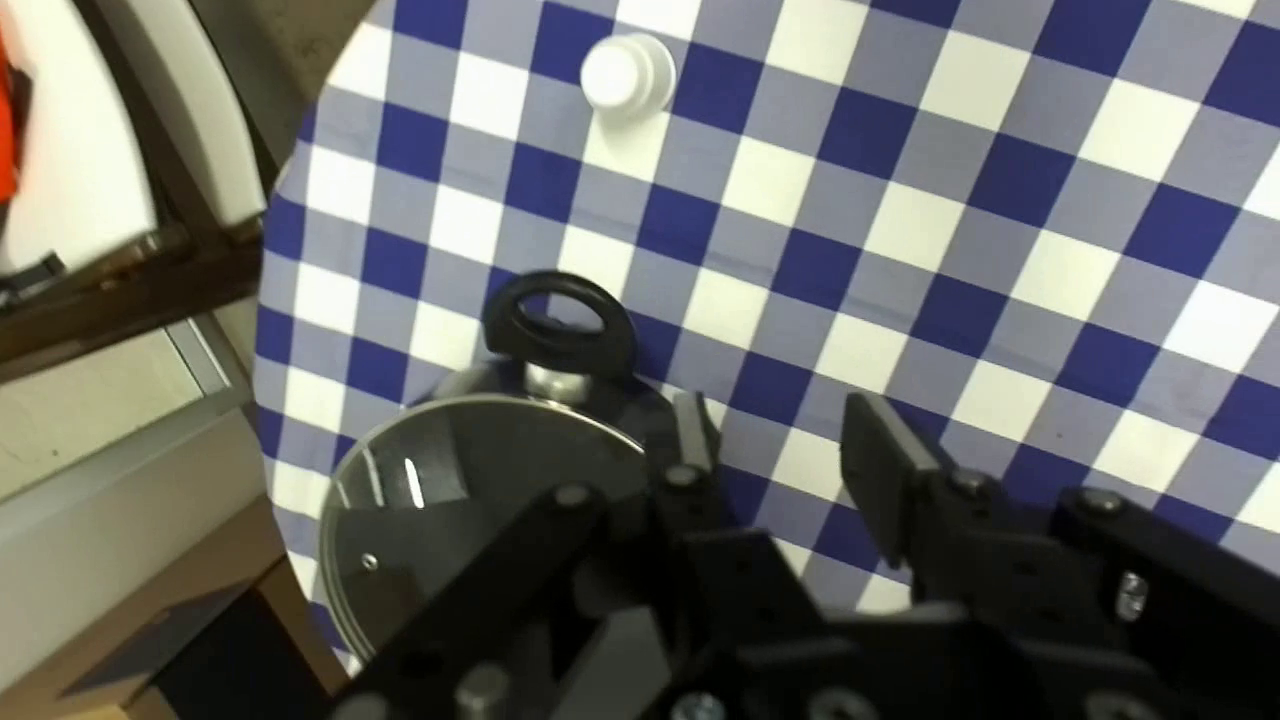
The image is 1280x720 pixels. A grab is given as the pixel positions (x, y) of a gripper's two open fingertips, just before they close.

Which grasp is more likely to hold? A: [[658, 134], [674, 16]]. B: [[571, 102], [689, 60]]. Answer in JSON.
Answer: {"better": "B", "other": "slips"}

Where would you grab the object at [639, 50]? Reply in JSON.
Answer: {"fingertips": [[625, 136], [635, 18]]}

